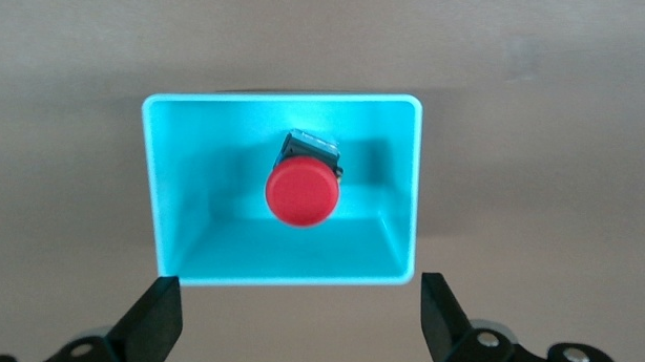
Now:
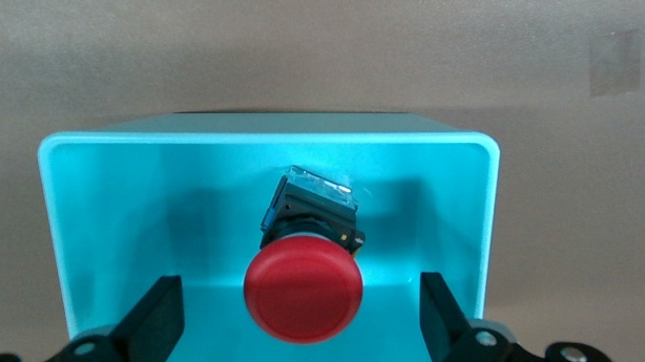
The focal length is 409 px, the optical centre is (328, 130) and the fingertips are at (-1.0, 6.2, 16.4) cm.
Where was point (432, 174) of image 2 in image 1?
[388, 135]
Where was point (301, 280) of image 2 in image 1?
[301, 184]
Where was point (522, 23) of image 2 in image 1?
[454, 29]
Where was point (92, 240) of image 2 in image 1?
[167, 169]
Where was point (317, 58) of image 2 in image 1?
[312, 53]
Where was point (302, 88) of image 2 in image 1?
[301, 74]
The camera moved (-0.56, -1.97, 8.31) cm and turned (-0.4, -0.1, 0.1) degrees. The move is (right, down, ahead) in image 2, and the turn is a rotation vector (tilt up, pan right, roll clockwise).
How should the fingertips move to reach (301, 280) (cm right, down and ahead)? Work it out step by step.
Match in image 1: (301, 184)
Lens distortion: small
Without the rotation = (301, 184) rotated by (0.4, 0.1, -0.1) degrees = (302, 181)
Parallax in y = 181 - 280 = -99 px
Pixels from centre = 181 - 130 = 51 px
Depth = (focal length · move down - pixels from centre · move ahead) / parallax = (409 · (-1.97) - 51 · 8.31) / (-99) = (-805.73 - 423.81) / (-99) = -1229.54 / (-99) = 12.4 cm
Right of the camera = (x - centre x) · depth / focal length = (301 - 328) · 12.4 / 409 = -0.8 cm
Down from the camera = (y - centre y) · depth / focal length = (280 - 130) · 12.4 / 409 = 4.5 cm
Offset = (right, down, depth) - fingertips = (-0.8, 4.5, 12.4) - (-1.0, 6.2, 16.4) = (0.2, -1.7, -4.0) cm
Between the fingers? no
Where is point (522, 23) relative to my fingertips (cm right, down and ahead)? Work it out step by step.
Match in image 1: (454, 29)
Lens distortion: small
Without the rotation = (454, 29) rotated by (0.4, 0.1, -0.1) degrees = (455, 26)
Parallax in x = 455 - 522 = -67 px
Pixels from centre = 455 - 328 = 127 px
Depth = (focal length · move right - pixels from centre · move ahead) / parallax = (409 · (-0.56) - 127 · 8.31) / (-67) = (-229.04 - 1055.37) / (-67) = -1284.41 / (-67) = 19.2 cm
Right of the camera = (x - centre x) · depth / focal length = (522 - 328) · 19.2 / 409 = 9.1 cm
Down from the camera = (y - centre y) · depth / focal length = (23 - 130) · 19.2 / 409 = -5.0 cm
Offset = (right, down, depth) - fingertips = (9.1, -5.0, 19.2) - (-1.0, 6.2, 16.4) = (10.1, -11.2, 2.8) cm
Between the fingers? no
